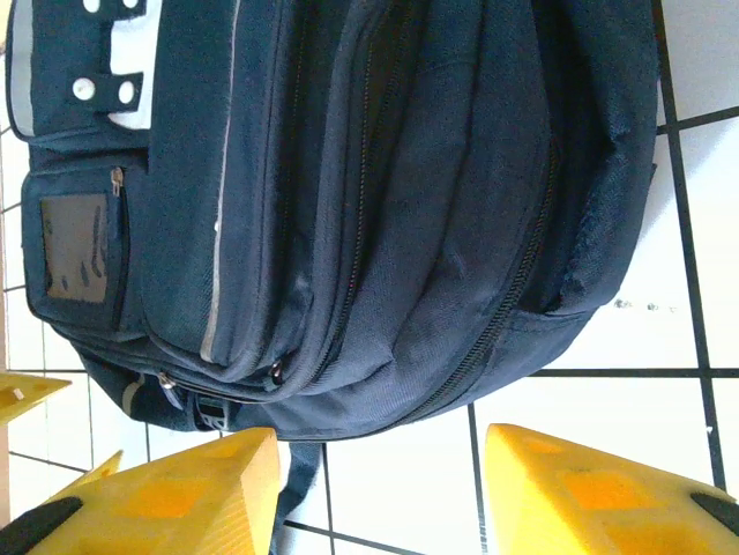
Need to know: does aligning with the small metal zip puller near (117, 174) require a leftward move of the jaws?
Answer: yes
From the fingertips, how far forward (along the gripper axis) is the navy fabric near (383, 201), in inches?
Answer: 3.5 inches from the fingertips.
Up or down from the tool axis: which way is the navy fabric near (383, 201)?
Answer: Go up.
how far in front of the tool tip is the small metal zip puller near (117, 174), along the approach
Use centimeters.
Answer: It's 23.5 centimeters.
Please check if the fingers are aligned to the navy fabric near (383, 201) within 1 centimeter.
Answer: no
